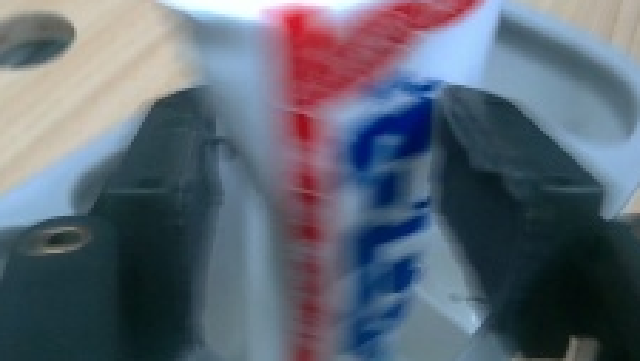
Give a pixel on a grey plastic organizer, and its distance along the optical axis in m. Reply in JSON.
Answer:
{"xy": [590, 72], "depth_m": 0.143}

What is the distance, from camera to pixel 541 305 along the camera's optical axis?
8.1cm

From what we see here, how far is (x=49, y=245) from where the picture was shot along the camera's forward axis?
0.070 metres

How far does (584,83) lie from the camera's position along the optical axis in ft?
0.473

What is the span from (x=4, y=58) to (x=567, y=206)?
30.6 centimetres

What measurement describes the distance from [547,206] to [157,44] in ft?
0.913

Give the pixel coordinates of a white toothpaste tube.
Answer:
(362, 157)

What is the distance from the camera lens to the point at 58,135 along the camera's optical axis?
270 mm

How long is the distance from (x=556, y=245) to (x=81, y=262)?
0.182ft

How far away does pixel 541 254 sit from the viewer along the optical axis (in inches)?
3.03

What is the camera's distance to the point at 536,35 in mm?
148

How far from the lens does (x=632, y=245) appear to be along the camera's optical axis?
0.072 meters

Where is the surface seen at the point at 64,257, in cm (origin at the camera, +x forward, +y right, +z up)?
(6.8, -2.9, -0.9)

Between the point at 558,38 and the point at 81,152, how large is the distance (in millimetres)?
109

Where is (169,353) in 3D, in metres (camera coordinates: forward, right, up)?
(0.081, -0.020, -0.023)

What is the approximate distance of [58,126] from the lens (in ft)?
0.896
